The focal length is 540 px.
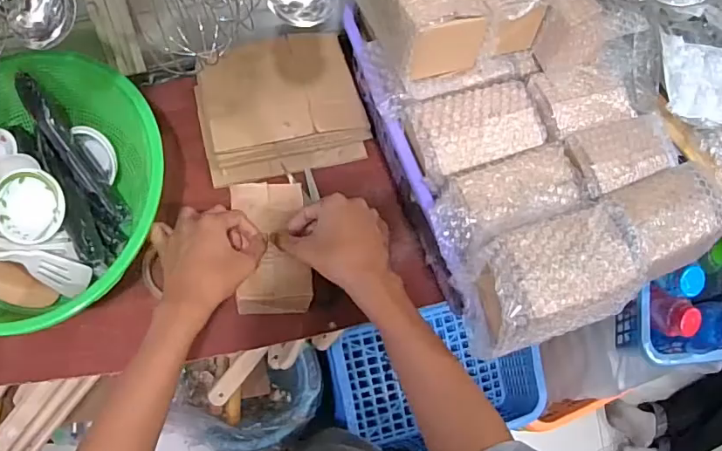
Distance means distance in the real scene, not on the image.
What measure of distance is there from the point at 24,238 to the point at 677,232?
0.705 meters

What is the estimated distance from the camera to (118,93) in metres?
0.557

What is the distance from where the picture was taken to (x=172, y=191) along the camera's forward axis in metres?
0.687

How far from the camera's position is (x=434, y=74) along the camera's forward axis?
539 mm

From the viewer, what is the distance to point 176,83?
0.717m

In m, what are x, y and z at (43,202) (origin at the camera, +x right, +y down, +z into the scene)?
(-0.360, -0.021, 0.538)

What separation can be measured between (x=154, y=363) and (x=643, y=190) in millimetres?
487

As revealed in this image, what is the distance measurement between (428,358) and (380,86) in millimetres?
293

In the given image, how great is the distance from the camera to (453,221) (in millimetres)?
507

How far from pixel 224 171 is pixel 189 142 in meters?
0.075

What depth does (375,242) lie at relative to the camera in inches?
19.99

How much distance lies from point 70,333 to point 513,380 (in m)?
0.896

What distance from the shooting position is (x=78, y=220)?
21.71 inches

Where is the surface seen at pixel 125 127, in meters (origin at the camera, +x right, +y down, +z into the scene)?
(-0.276, -0.115, 0.584)

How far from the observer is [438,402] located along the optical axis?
1.499 feet

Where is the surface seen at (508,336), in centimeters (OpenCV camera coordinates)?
(12.6, 9.3, 43.5)

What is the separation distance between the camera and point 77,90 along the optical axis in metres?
0.579
